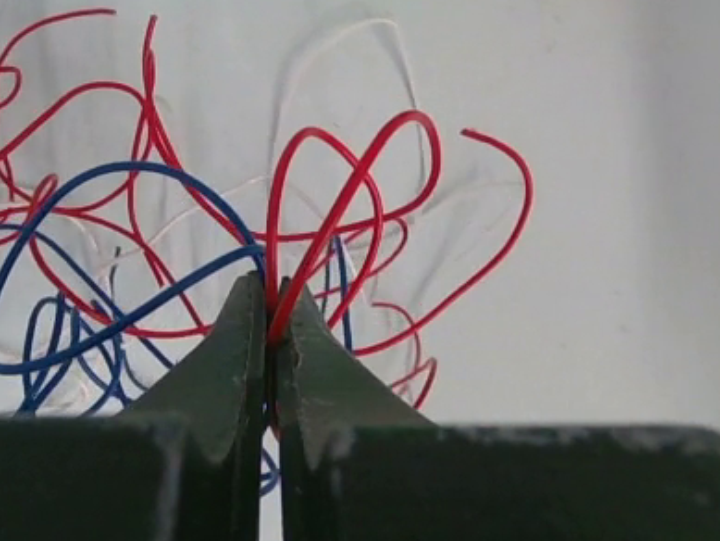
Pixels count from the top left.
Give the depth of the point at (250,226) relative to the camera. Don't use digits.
Twelve inches
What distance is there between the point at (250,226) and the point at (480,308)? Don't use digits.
Five inches
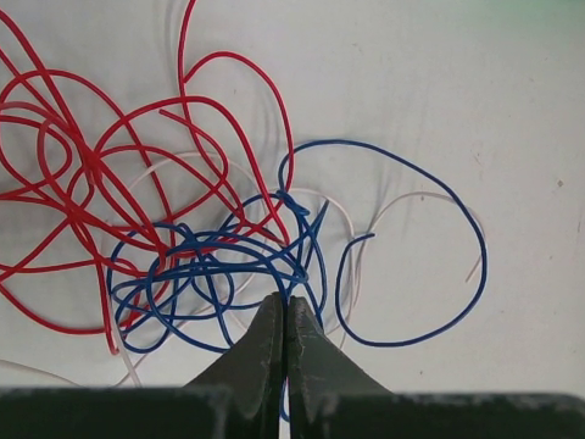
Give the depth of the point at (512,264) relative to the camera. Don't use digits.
Eleven inches
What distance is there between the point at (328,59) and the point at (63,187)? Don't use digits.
Five inches
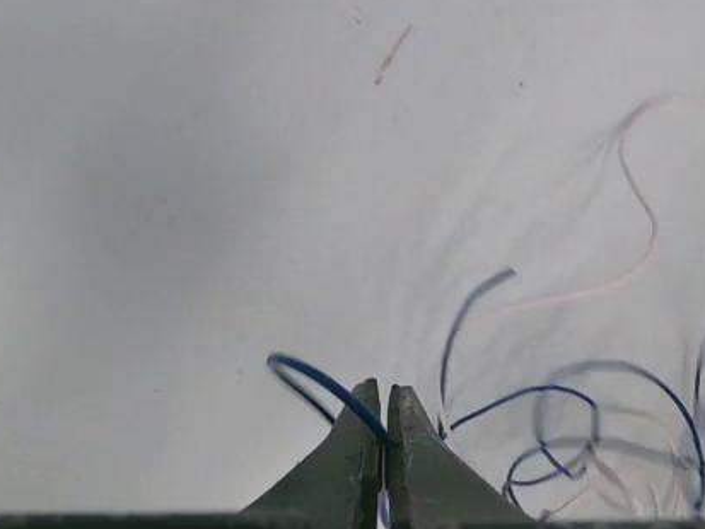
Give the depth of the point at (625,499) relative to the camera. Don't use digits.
Eleven inches
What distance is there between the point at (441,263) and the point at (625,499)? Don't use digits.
Five inches
